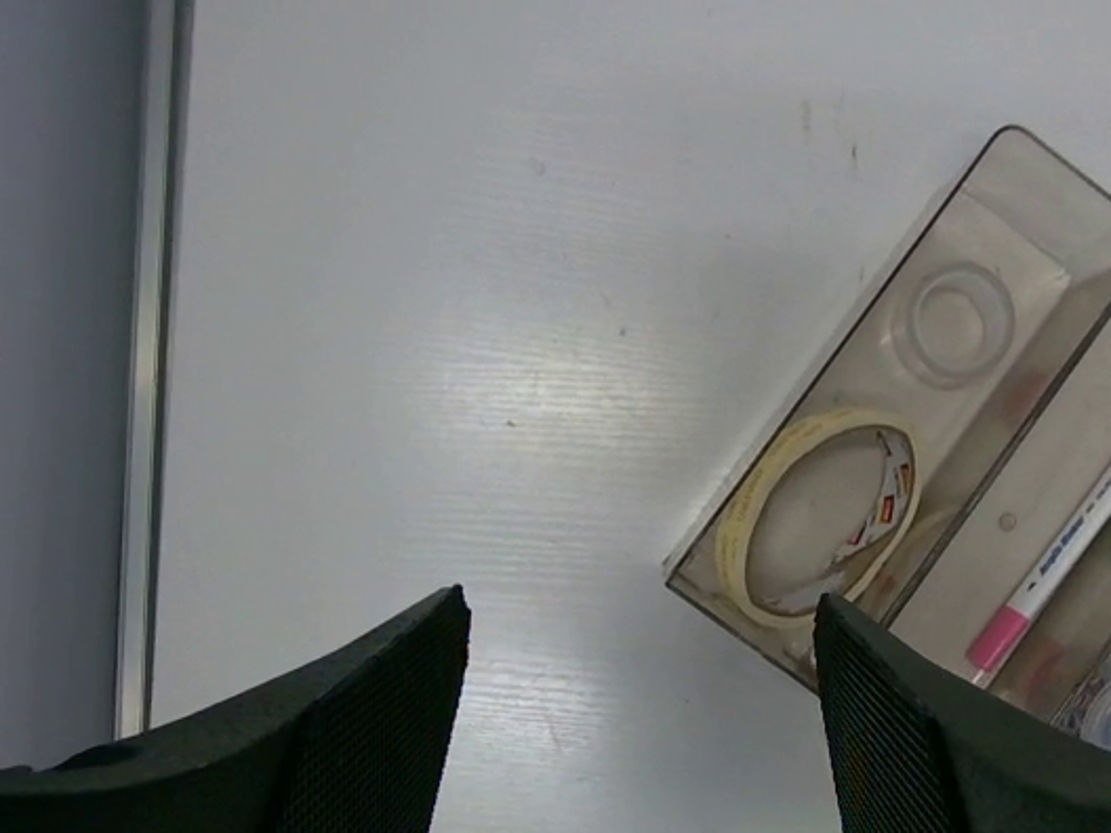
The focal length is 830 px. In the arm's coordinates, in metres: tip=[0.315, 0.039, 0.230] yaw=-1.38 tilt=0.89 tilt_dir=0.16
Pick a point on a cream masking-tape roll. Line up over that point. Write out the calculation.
Cream masking-tape roll: pixel (806, 436)
Where the gripper would land: (638, 549)
Offset right in the picture ≈ 0.068 m
Offset up in the picture ≈ 0.048 m
Picture right, in the arm's axes = (cos(yaw), sin(yaw)) = (cos(-1.38), sin(-1.38)) = (0.190, -0.982)
Picture up, in the arm's axes = (-sin(yaw), cos(yaw)) = (0.982, 0.190)
Move = offset right × picture right + offset up × picture up = 0.068 × (0.190, -0.982) + 0.048 × (0.982, 0.190) = (0.060, -0.058) m
Target = tip + move = (0.315, 0.039) + (0.060, -0.058) = (0.375, -0.019) m
Length of the move = √(0.060² + (-0.058)²) = 0.083 m
Lined up before moving (within 0.02 m)? 0.083 ≥ 0.02, so no
